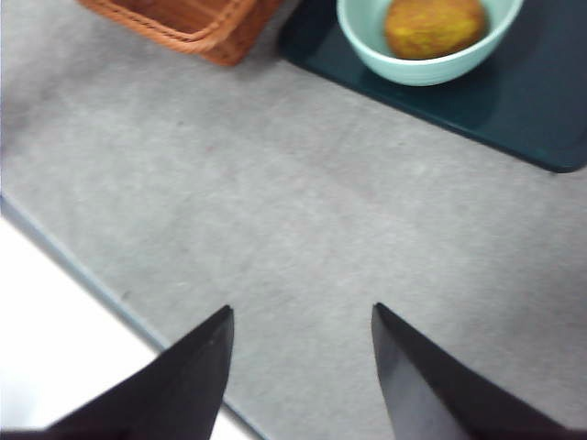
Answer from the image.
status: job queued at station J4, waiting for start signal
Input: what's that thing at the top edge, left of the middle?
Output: it's part of a brown woven-looking basket.
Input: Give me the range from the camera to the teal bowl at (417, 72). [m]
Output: Approximately 0.276 meters.
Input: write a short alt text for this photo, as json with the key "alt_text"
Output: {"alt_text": "a gripper's dark fingers over a grey surface, with a brownish fruit-like item in a pale teal bowl on a dark tray and part of a brown basket nearby"}
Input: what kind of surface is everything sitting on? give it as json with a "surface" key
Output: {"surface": "a mottled grey surface, like a tabletop or counter"}
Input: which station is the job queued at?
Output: station J4
